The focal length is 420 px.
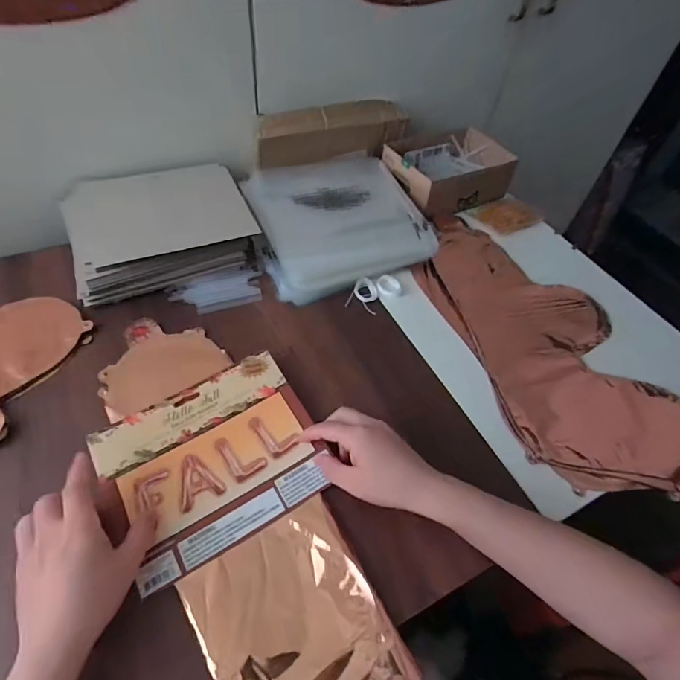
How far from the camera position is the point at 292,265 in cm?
54.8

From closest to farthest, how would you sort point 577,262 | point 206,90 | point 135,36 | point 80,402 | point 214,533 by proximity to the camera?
point 214,533, point 80,402, point 577,262, point 135,36, point 206,90

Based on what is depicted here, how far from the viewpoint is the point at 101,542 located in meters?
0.32

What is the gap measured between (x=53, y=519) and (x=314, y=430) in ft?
0.70

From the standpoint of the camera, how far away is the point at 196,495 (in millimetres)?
381

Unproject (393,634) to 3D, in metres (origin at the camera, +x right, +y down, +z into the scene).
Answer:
(0.041, 0.228, 0.329)

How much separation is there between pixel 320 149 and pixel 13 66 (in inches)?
20.25

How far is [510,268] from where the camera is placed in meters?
0.60

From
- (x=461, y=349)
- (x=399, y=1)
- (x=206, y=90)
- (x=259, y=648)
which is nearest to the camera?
(x=259, y=648)

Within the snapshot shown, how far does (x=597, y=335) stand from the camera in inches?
22.19

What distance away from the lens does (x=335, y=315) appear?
534mm

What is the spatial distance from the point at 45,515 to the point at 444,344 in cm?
42.5

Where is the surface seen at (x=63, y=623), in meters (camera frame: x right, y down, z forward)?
(-0.182, 0.186, 0.278)

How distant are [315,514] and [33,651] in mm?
207

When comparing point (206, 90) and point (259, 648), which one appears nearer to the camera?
point (259, 648)

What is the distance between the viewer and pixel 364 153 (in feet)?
2.23

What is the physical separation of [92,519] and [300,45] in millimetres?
867

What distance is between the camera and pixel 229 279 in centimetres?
54.9

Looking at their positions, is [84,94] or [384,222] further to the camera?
[84,94]

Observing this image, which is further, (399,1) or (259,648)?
(399,1)

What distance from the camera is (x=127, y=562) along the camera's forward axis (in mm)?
323

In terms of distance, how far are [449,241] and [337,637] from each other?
0.50 metres

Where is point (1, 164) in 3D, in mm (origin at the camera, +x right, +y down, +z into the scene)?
(-569, -295, 712)
